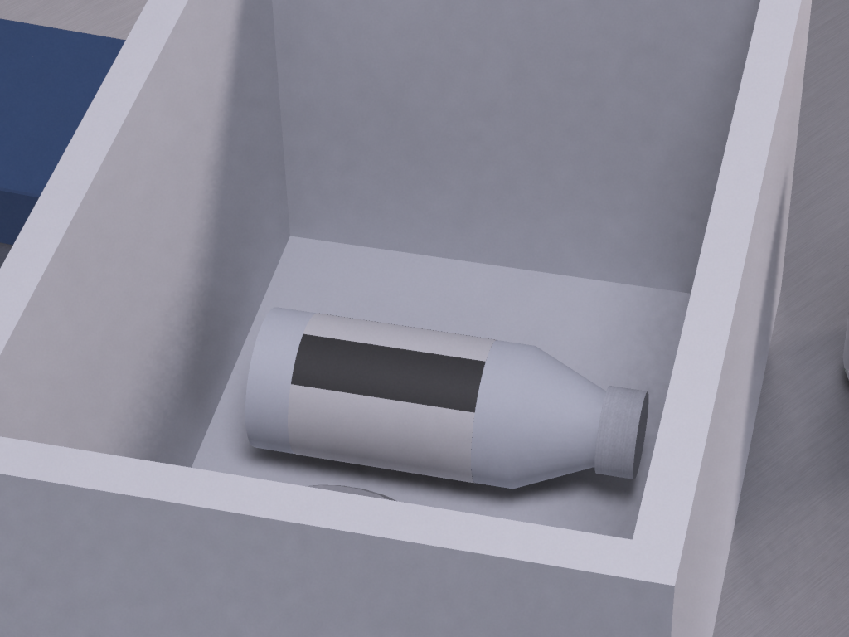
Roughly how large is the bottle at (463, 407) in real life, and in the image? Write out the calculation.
Actual span ≈ 13.4 cm
Opposite edges: (249, 374), (644, 435)
Span in the image = sqrt((644 - 249)^2 + (435 - 374)^2) = 400 px
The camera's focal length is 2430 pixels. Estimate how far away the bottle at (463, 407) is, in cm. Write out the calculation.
Depth = focal length * actual span / span in the image = 2430 * 13.4 / 400 = 81.4 cm
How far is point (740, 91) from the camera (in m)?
0.722
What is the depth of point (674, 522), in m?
0.596
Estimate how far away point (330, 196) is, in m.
0.915
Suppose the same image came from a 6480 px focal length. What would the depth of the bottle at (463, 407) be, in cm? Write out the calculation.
Depth = focal length * actual span / span in the image = 6480 * 13.4 / 400 = 217.1 cm
